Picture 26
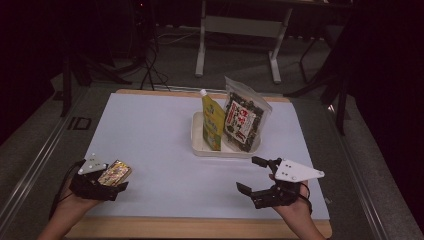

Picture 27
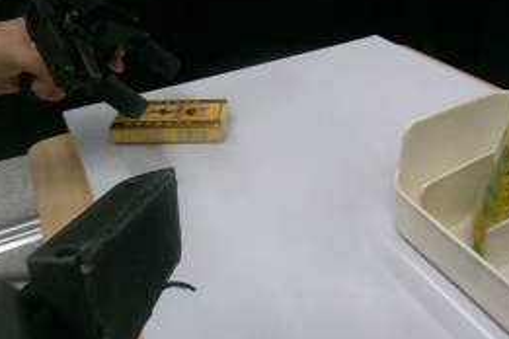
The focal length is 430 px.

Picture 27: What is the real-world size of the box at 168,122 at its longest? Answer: The longest side of the box at 168,122 is approximately 12.2 cm.
